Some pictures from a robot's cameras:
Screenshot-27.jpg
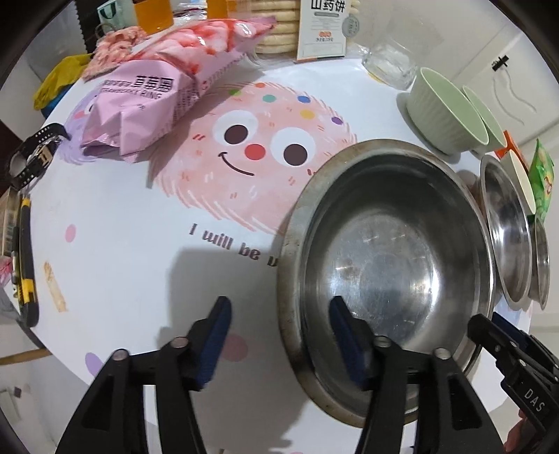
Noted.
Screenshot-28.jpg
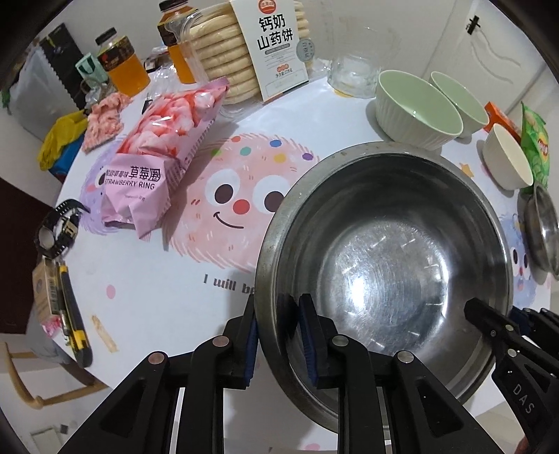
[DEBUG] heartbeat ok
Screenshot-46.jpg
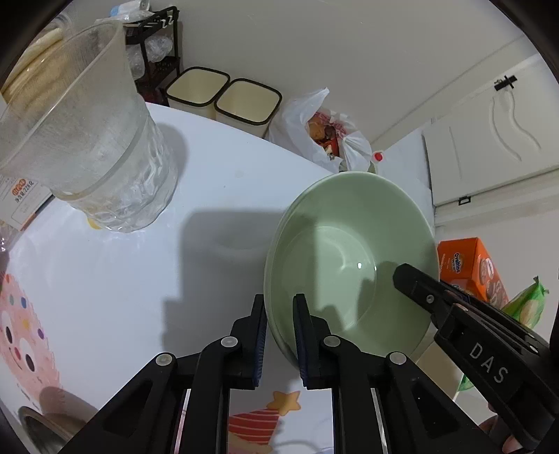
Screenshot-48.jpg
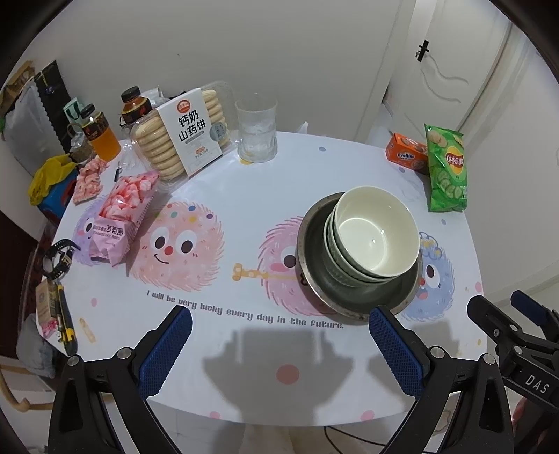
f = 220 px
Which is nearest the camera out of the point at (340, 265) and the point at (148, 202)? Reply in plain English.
The point at (340, 265), it seems.

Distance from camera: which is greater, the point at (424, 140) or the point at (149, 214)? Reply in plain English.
The point at (424, 140), by depth.

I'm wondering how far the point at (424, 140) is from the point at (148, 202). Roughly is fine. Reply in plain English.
It comes to 181 cm.

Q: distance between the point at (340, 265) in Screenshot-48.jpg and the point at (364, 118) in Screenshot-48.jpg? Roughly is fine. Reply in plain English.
Estimated: 101 cm.

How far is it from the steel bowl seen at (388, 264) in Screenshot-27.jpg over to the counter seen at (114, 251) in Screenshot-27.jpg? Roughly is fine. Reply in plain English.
It comes to 21 cm.

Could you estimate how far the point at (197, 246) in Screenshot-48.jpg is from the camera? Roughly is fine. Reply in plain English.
32 cm or so.

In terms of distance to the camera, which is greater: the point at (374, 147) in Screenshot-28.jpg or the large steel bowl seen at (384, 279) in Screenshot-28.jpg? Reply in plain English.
The large steel bowl seen at (384, 279) in Screenshot-28.jpg is more distant.

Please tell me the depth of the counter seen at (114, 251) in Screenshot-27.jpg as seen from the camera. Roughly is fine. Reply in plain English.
The depth is 13 cm.

